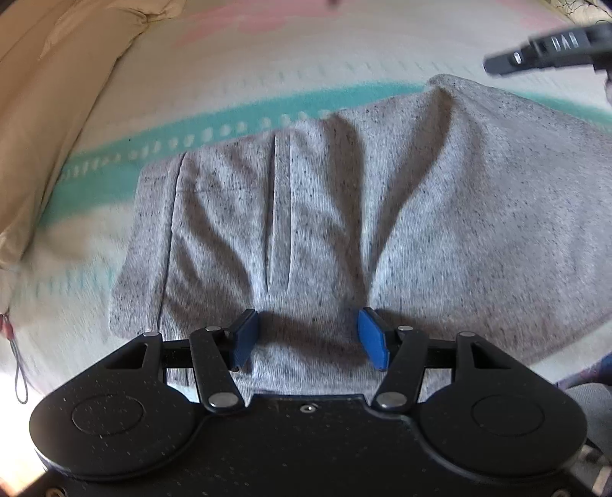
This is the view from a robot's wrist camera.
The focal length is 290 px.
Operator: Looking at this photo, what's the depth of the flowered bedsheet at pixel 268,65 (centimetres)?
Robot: 26.0 cm
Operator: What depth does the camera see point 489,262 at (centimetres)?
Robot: 16.0 cm
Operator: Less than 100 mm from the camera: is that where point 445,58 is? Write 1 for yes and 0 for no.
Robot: 0
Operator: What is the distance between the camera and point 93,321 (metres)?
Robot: 0.180 m
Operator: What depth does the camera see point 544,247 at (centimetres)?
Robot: 16.7 cm
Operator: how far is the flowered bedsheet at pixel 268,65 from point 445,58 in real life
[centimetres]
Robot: 20.5 cm
